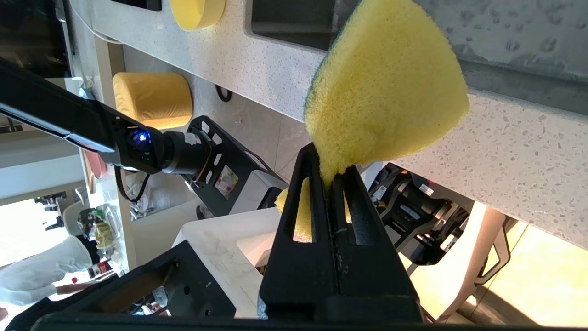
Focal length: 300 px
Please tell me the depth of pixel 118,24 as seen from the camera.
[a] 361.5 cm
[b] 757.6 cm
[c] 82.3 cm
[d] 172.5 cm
[c] 82.3 cm

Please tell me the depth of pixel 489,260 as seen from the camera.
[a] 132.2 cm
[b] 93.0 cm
[b] 93.0 cm

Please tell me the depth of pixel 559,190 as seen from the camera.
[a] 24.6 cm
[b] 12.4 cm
[a] 24.6 cm

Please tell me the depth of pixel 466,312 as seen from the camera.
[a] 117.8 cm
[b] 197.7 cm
[a] 117.8 cm

